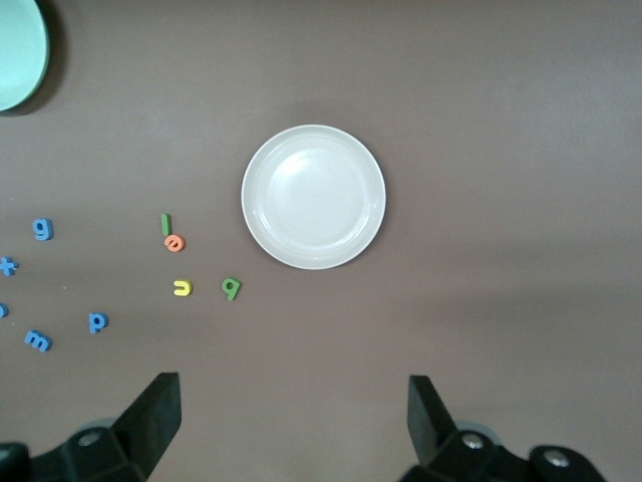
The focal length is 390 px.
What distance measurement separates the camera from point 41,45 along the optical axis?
0.534m

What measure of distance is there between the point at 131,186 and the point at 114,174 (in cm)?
3.1

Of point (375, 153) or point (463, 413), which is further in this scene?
point (463, 413)

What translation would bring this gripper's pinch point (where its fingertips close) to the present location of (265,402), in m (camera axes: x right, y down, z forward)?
(-0.083, 0.197, 0.459)

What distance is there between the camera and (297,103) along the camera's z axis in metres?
0.537

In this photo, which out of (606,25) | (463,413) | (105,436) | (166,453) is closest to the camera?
(105,436)

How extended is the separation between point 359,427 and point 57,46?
724mm

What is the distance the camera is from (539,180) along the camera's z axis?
0.531m

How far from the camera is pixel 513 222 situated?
1.783ft

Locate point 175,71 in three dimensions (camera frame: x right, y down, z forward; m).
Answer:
(-0.209, -0.240, 0.542)

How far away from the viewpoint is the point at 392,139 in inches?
21.13

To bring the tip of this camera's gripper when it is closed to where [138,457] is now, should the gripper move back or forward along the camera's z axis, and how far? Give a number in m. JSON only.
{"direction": "back", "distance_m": 0.048}

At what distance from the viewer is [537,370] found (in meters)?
0.578

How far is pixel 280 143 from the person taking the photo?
533 mm

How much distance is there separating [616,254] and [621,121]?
0.595ft

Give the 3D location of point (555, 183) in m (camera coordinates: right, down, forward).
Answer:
(0.319, -0.082, 0.530)

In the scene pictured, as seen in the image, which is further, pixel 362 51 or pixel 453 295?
pixel 453 295

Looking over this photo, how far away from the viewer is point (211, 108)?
0.547 meters

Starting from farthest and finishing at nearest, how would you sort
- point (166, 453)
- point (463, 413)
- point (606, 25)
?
point (166, 453)
point (463, 413)
point (606, 25)

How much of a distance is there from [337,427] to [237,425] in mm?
165

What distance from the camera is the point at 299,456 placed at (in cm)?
63.5

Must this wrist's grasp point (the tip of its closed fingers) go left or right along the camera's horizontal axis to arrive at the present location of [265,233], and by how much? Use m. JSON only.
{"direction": "left", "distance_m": 0.073}

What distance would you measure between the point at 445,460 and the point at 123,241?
0.602m

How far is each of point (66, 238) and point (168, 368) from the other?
0.846ft

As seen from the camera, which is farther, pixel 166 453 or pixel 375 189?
pixel 166 453

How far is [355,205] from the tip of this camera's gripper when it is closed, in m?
0.407

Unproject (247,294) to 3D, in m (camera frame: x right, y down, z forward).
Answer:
(-0.116, 0.079, 0.593)
